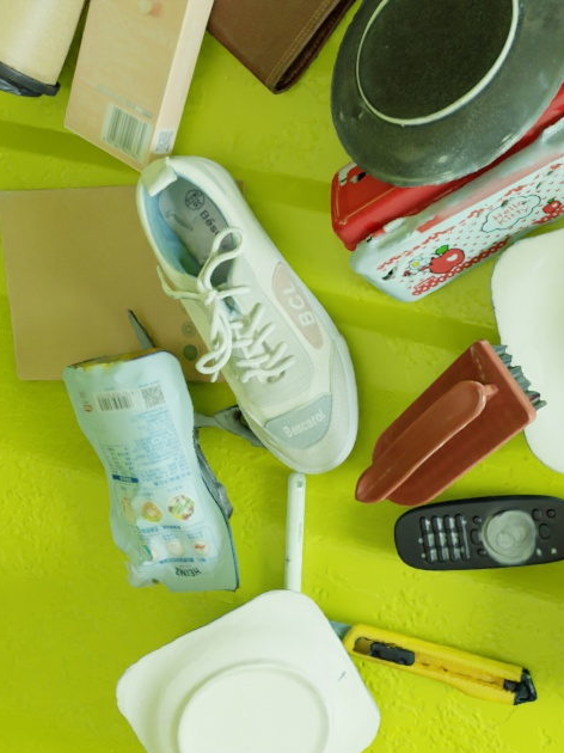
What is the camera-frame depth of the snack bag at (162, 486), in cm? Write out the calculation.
Edge pixels: (117, 357), (192, 592)
True size across the line of sight ≈ 18.6 cm
Size in pixels = √((192 − 117)² + (592 − 357)²) = 247 px
Focal length ≈ 1100 px
Depth = focal length × true size ÷ size in pixels = 1100 × 18.6 ÷ 247 = 82.8 cm
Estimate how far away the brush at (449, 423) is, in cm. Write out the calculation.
Edge pixels: (355, 500), (512, 357)
True size across the line of sight ≈ 14.1 cm
Size in pixels = √((512 − 355)² + (500 − 357)²) = 212 px
Depth = focal length × true size ÷ size in pixels = 1100 × 14.1 ÷ 212 = 73.2 cm
